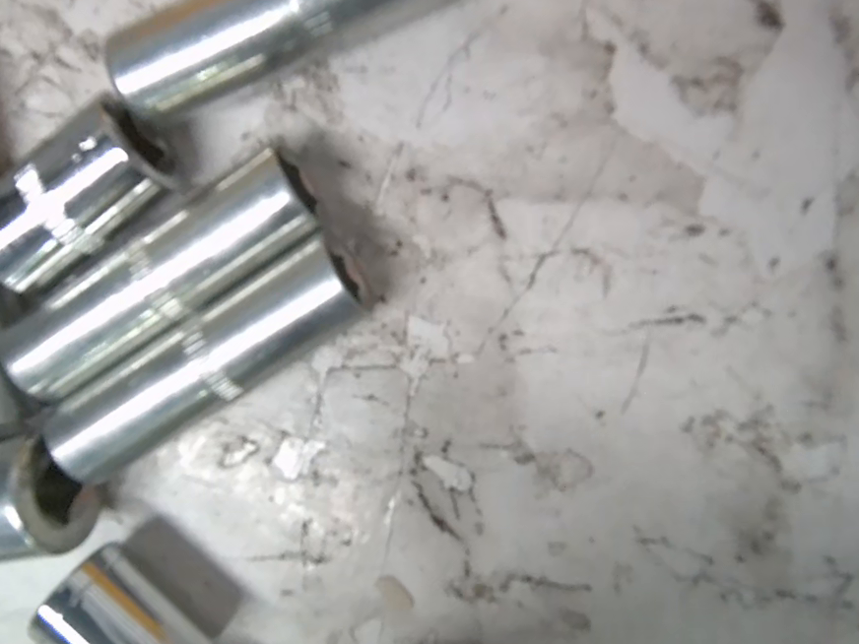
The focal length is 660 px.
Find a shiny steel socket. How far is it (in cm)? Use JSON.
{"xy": [172, 261], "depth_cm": 8.6}
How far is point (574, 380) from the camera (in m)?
0.090
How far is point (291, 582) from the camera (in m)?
0.101
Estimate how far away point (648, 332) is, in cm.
8.8
